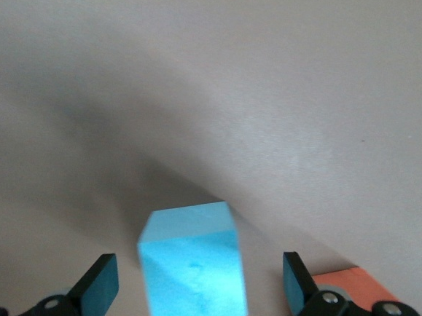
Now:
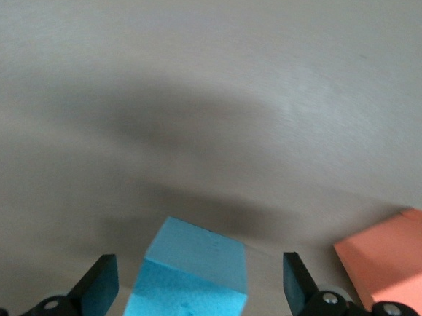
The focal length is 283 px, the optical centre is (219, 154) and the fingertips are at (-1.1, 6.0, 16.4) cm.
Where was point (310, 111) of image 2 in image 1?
[312, 169]
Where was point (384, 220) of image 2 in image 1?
[337, 271]
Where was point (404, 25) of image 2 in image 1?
[398, 130]
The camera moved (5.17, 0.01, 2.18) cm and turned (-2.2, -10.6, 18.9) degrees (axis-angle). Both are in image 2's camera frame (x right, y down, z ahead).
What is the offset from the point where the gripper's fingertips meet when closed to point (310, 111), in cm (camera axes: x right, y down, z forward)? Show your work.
Same point in image 1: (312, 169)
Lens distortion: small
With the camera's turn undone = (312, 169) rotated by (2.2, 10.6, -18.9) degrees = (372, 116)
Parallax in x = 372 - 310 = 62 px
Pixels from centre = 372 - 219 = 153 px
Depth = (focal length * move right - pixels from centre * move ahead) / parallax = (283 * 5.17 - 153 * 2.18) / 62 = (1463.11 - 333.54) / 62 = 1129.57 / 62 = 18.2 cm
Right of the camera = (x - centre x) * depth / focal length = (310 - 219) * 18.2 / 283 = 5.9 cm
Down from the camera = (y - centre y) * depth / focal length = (111 - 154) * 18.2 / 283 = -2.8 cm
Offset = (right, down, depth) - fingertips = (5.9, -2.8, 18.2) - (-1.1, 6.0, 16.4) = (7.0, -8.8, 1.8) cm
Between the fingers? no
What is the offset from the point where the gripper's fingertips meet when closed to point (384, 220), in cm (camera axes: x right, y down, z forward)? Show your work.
Same point in image 1: (337, 271)
Lens distortion: small
With the camera's turn undone = (337, 271) rotated by (2.2, 10.6, -18.9) degrees = (436, 213)
Parallax in x = 436 - 384 = 52 px
Pixels from centre = 436 - 219 = 217 px
Depth = (focal length * move right - pixels from centre * move ahead) / parallax = (283 * 5.17 - 217 * 2.18) / 52 = (1463.11 - 473.06) / 52 = 990.05 / 52 = 19.0 cm
Right of the camera = (x - centre x) * depth / focal length = (384 - 219) * 19.0 / 283 = 11.1 cm
Down from the camera = (y - centre y) * depth / focal length = (220 - 154) * 19.0 / 283 = 4.4 cm
Offset = (right, down, depth) - fingertips = (11.1, 4.4, 19.0) - (-1.1, 6.0, 16.4) = (12.2, -1.6, 2.6) cm
Between the fingers? no
